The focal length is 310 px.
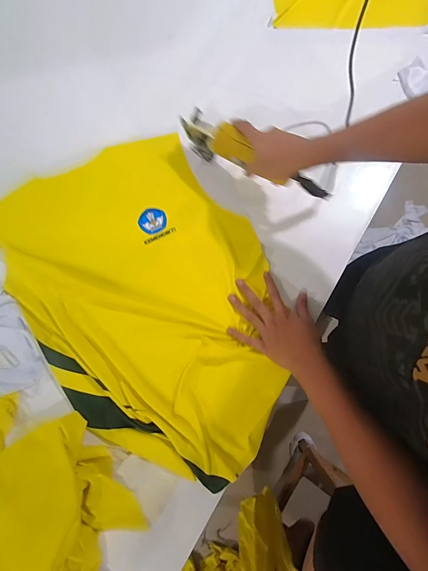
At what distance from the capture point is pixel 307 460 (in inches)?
44.59

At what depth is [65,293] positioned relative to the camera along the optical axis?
620 millimetres

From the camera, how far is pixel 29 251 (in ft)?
2.06

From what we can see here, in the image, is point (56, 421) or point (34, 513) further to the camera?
point (56, 421)

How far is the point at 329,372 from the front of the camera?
47.0 centimetres

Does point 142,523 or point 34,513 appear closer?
point 34,513

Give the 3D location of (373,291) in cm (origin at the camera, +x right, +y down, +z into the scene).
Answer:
(21.5, 0.8, 41.8)

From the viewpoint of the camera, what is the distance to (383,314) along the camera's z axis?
0.38 meters

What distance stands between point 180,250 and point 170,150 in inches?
8.86

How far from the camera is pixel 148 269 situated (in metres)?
0.63

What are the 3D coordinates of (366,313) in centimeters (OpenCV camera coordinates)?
(20.5, 3.8, 41.9)

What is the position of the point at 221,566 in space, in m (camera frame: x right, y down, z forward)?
(0.026, 1.077, 1.201)

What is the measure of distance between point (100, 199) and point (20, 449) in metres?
0.48

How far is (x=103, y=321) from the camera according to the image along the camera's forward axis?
0.61m

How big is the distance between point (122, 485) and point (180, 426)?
0.14 meters

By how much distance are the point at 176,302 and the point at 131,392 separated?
18.7 cm

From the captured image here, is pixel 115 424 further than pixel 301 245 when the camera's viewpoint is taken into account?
No

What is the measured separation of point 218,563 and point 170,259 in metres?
1.27

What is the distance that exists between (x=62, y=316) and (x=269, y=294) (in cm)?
41.4

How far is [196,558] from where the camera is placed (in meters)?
1.23

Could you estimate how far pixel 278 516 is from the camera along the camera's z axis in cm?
92.0
